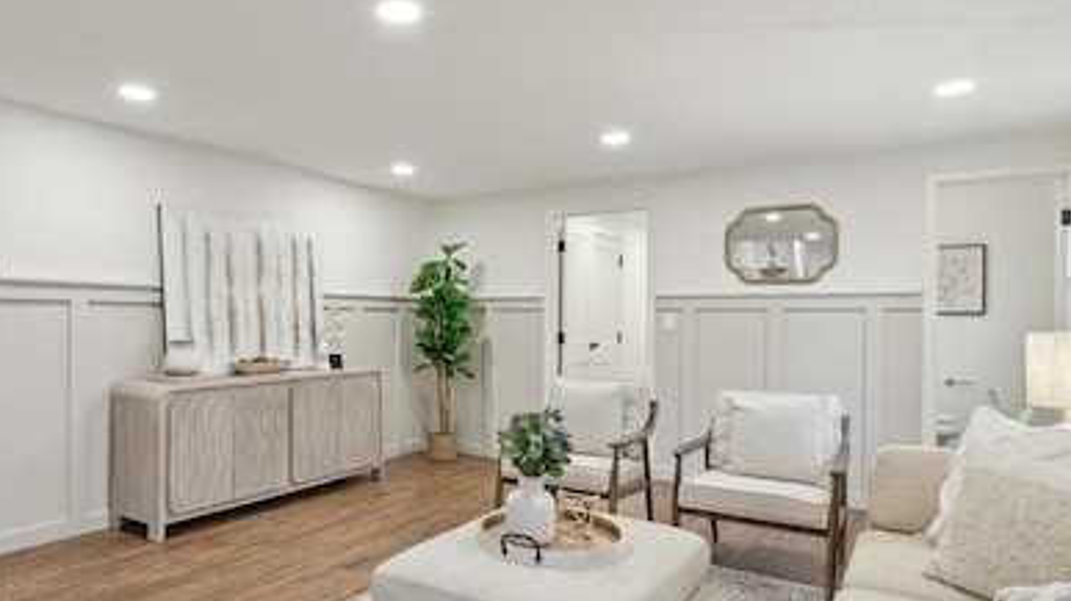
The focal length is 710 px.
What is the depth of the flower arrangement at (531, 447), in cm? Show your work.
Edge pixels: (498, 444), (572, 444)
True size: about 24.3 cm
Size in pixels = 572 - 498 = 74 px
Depth = focal length * true size / size in pixels = 710 * 24.3 / 74 = 233.1 cm
